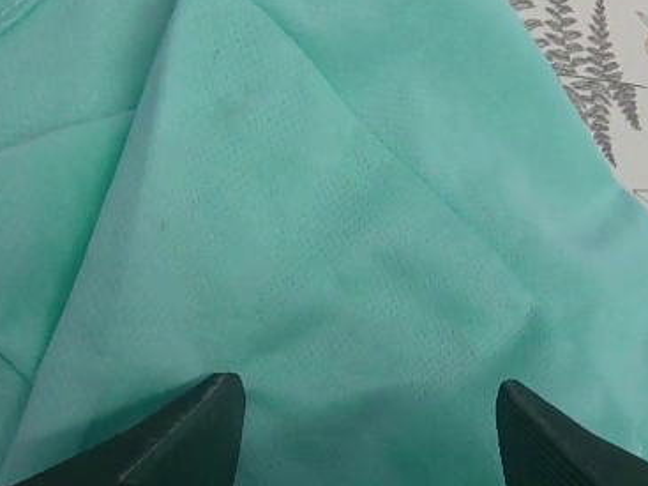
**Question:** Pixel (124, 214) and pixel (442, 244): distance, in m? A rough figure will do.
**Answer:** ~0.08 metres

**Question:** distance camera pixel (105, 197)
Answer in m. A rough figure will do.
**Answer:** ~0.15 metres

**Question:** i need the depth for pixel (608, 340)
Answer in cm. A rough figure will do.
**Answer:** ~19 centimetres

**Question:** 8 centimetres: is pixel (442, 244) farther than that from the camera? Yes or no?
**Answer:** Yes

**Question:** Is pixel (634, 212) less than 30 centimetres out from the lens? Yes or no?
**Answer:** Yes

